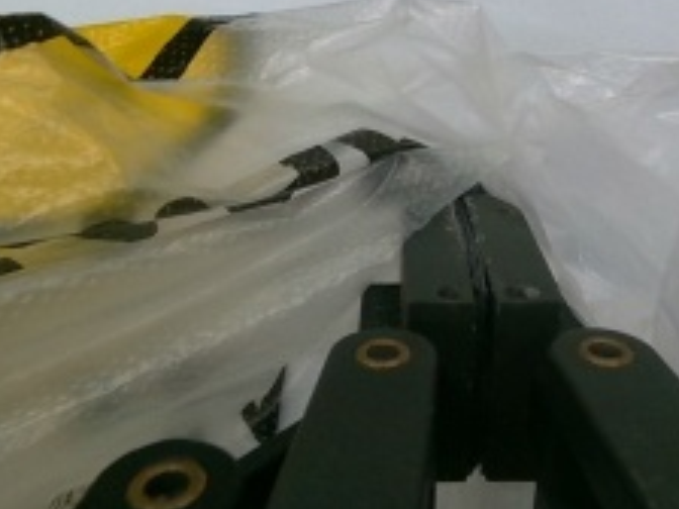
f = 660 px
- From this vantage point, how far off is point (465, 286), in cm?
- 8.0cm.
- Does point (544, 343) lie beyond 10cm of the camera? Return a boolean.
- False
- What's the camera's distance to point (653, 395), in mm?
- 63mm.
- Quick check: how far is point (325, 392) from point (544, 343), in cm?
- 2.7cm.
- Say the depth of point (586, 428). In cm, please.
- 6.2cm.
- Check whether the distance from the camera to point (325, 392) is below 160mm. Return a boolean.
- True
